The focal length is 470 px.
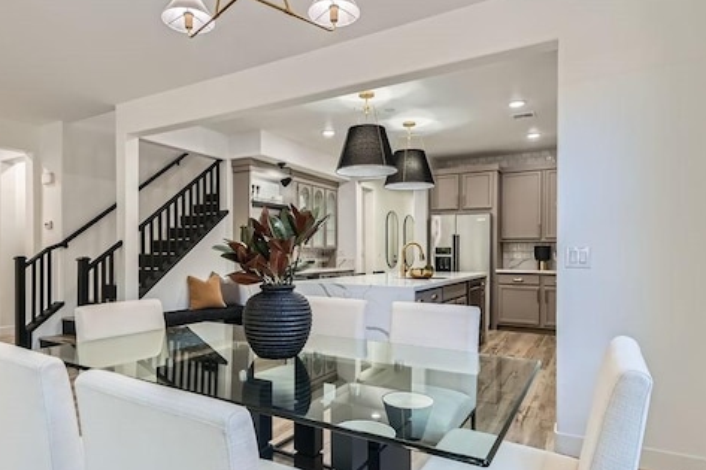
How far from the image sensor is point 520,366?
2.06 meters

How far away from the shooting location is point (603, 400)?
1.27 meters

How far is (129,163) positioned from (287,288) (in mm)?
3361

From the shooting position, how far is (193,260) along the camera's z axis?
5.73 meters

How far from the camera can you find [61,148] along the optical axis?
529 cm

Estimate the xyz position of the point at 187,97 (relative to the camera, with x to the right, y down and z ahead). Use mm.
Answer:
(-1487, -1221, 4193)

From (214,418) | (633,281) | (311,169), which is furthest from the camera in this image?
(311,169)

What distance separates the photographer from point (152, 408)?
88cm

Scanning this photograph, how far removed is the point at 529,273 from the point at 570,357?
453 cm

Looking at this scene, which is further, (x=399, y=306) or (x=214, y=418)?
(x=399, y=306)

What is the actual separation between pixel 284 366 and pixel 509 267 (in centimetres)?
634

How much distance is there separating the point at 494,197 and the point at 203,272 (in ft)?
14.3

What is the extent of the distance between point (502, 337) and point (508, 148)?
2807 millimetres

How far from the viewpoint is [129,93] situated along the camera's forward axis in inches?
171

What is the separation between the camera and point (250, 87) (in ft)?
12.5

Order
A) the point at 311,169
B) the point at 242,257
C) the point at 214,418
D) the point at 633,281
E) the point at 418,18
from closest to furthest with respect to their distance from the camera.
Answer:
the point at 214,418 < the point at 242,257 < the point at 633,281 < the point at 418,18 < the point at 311,169

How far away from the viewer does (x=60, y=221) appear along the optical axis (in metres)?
5.22

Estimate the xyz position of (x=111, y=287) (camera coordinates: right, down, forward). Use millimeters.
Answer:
(-2560, 555, 4814)

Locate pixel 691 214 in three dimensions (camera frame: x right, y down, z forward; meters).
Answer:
(1.66, -0.10, 2.40)

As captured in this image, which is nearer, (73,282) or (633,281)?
(633,281)

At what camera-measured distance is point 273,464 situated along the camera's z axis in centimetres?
146

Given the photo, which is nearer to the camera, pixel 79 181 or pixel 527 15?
pixel 527 15

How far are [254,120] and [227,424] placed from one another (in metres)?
4.98
